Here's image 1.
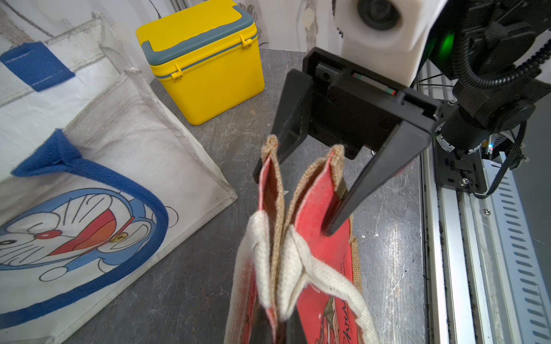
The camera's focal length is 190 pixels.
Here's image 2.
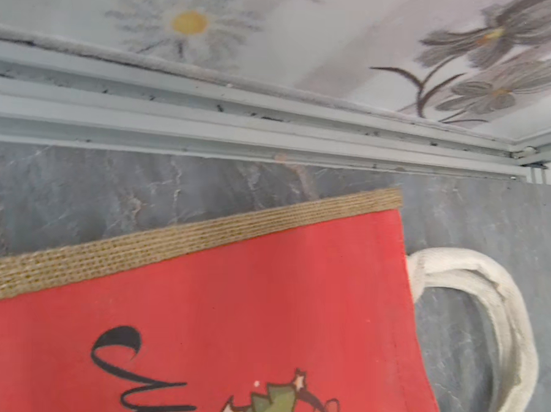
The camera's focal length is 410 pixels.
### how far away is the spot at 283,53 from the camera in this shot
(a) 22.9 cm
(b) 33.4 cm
a

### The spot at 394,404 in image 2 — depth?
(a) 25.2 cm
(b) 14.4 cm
a

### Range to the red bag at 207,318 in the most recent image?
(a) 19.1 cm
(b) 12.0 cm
a

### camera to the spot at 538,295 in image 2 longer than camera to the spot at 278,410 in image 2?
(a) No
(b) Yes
b

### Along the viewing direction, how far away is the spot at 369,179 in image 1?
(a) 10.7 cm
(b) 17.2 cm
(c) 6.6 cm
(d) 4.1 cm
a

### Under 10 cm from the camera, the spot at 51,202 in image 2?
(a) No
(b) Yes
a

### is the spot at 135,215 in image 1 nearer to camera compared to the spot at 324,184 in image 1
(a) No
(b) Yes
a

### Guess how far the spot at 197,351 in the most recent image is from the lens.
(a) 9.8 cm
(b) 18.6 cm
b

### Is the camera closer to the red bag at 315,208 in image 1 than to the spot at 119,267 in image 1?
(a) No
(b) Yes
b

